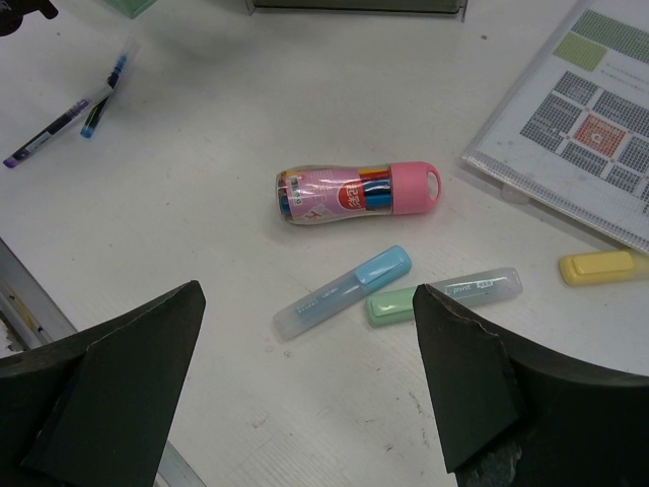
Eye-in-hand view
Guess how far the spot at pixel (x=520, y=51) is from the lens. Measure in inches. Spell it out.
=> Sixteen inches
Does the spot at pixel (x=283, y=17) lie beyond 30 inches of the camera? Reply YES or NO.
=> NO
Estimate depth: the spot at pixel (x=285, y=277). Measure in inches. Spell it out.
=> Thirteen inches
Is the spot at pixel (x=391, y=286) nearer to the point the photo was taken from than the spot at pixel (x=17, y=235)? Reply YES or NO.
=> YES
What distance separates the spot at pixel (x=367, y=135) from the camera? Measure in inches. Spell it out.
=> Fifteen inches
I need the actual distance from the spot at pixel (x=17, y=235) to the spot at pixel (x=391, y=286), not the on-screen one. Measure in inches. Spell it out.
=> Fifteen inches
